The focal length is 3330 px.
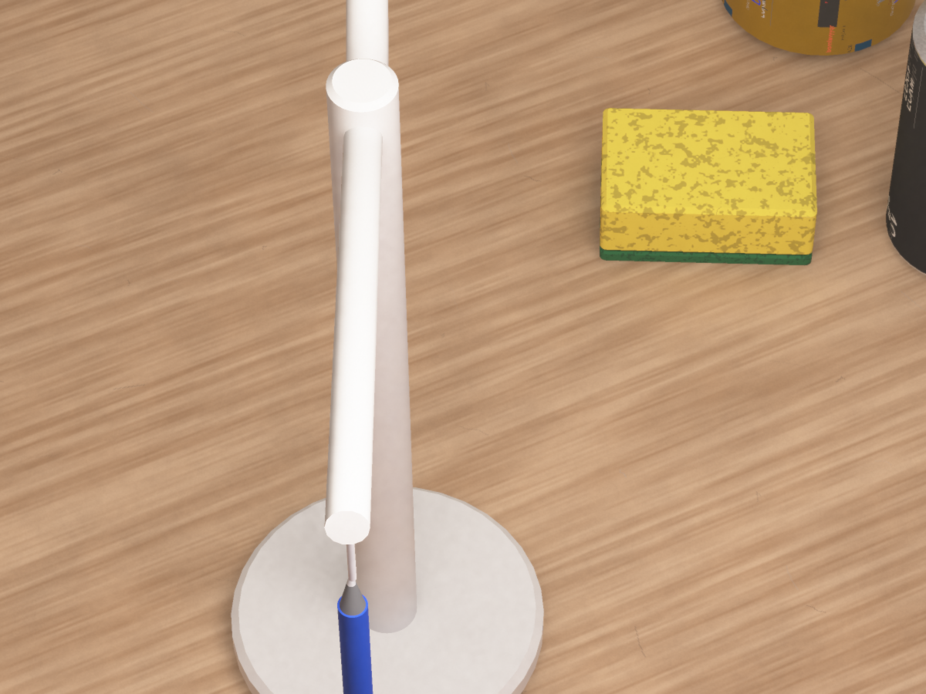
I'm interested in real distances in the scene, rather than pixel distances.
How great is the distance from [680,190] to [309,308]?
0.159 m

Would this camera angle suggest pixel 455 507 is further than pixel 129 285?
No

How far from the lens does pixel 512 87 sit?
143.8cm

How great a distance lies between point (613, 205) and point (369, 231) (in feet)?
1.244

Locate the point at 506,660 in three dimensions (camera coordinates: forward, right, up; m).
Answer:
(1.241, 0.016, -0.117)

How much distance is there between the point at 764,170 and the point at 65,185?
0.294m

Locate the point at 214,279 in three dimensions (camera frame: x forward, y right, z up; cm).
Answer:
(137.3, -10.2, 2.8)

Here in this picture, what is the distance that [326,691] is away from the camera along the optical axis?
123.3 cm

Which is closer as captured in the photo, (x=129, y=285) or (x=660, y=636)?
(x=660, y=636)

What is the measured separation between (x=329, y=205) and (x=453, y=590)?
0.211 meters

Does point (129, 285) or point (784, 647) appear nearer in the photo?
point (784, 647)

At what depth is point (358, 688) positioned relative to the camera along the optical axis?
95.6 centimetres

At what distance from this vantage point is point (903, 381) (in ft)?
4.387

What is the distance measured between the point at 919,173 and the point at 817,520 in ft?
0.482

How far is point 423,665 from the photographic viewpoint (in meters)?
1.239

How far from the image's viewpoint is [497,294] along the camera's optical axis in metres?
1.367

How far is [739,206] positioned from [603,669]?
0.693 ft

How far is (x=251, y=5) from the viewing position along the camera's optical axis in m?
1.469

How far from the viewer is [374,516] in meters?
1.189

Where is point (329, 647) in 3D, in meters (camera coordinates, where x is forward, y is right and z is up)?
(1.245, -0.050, -0.112)

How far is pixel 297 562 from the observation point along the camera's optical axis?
126.9cm
